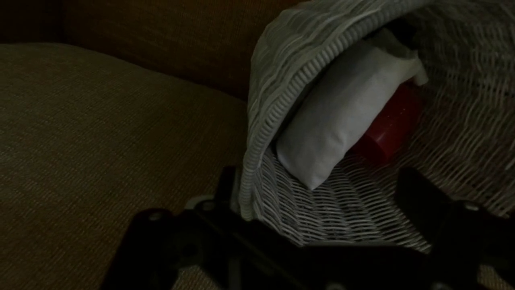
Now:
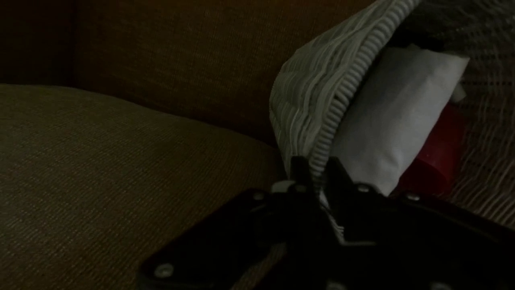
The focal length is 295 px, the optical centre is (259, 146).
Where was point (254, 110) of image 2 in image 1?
[241, 72]
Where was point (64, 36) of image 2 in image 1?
out of view
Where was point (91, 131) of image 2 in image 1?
[87, 98]
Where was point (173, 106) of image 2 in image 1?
[164, 65]
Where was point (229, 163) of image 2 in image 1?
[214, 128]
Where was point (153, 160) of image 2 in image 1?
[145, 126]
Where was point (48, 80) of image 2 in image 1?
[40, 36]
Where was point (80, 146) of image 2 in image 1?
[78, 114]
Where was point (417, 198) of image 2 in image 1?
on the gripper
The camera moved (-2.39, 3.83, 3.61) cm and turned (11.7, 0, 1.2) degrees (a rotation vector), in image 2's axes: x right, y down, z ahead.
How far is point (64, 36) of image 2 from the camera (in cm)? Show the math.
Same point in image 1: out of view, so can't triangulate
Depth by eye ≈ 52.2 cm
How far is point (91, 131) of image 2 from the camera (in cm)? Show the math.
Same point in image 1: (87, 98)
Lens distortion: small
Corrected for the turn = (87, 98) rotated by (-11.7, 0, -1.2) degrees = (89, 162)
Disparity in y = 162 - 131 = 31 px
Pixels from centre = 162 - 146 = 16 px
Depth = (focal length × move down - pixels from centre × move ahead) / disparity = (295 × 3.83 - 16 × 3.61) / 31 = (1129.85 - 57.76) / 31 = 1072.09 / 31 = 34.6 cm
